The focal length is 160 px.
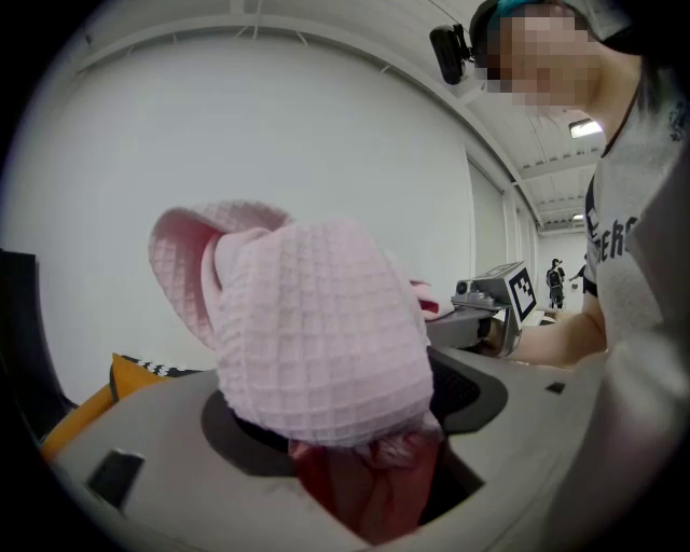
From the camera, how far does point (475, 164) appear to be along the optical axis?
4.580ft

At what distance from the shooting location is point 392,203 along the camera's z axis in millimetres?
795

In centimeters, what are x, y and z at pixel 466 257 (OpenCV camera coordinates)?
(88.8, -13.4, 108.1)

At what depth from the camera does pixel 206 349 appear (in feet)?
1.565

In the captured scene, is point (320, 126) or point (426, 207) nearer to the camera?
point (320, 126)

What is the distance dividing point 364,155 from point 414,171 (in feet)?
1.134

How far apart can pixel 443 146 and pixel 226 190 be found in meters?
1.513

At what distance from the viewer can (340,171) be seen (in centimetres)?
68.0

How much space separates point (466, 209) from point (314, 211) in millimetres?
1200

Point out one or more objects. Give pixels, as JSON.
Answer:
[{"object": "cloth", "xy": [313, 345]}]

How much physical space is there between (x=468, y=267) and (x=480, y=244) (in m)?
0.594

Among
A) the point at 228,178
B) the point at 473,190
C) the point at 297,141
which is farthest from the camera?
the point at 473,190

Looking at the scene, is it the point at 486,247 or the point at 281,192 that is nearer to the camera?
the point at 281,192

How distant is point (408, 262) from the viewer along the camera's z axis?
2.735 feet

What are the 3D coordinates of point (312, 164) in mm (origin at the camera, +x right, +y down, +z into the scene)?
(-164, -488, 630)

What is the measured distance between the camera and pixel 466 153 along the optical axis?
128.7 cm

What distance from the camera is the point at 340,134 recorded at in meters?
0.674

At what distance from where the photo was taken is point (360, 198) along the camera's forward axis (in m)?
0.721
